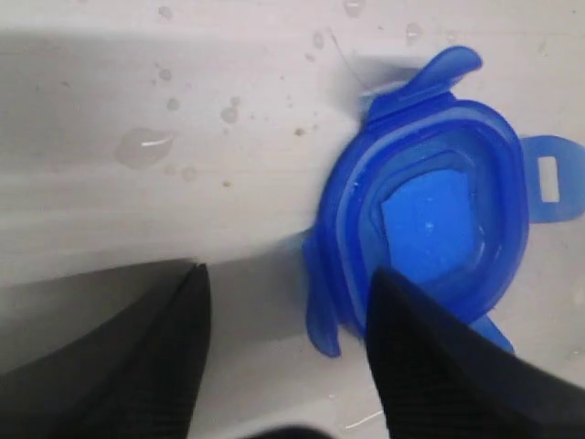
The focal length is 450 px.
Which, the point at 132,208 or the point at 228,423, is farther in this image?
the point at 228,423

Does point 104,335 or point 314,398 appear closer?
point 104,335

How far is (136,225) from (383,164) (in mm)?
73

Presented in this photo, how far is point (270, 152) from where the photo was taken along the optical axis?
12.3cm

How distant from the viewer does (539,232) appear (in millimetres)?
179

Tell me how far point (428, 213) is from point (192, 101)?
0.09m

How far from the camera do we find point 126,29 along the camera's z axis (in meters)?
0.10

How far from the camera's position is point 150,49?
106 mm

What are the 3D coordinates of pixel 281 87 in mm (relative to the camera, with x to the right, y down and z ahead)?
(-2, -30, 122)

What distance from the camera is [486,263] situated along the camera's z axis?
0.541 feet

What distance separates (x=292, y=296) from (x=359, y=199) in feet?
0.12

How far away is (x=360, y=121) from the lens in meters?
0.13

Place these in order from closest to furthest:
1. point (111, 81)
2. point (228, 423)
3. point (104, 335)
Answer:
point (104, 335), point (111, 81), point (228, 423)

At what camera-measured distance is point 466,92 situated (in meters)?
0.15

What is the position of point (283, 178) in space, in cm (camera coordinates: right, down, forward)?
(-0.2, -0.6, 12.6)

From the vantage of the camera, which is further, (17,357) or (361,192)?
(361,192)

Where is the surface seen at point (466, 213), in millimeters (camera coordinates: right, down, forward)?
(61, 5, 157)

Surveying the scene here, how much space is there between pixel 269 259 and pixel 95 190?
0.05m

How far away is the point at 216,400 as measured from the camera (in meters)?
0.13

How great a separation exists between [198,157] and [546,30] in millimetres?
132

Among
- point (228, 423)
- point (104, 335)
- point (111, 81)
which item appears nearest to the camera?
point (104, 335)

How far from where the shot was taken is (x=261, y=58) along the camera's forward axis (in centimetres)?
11.8
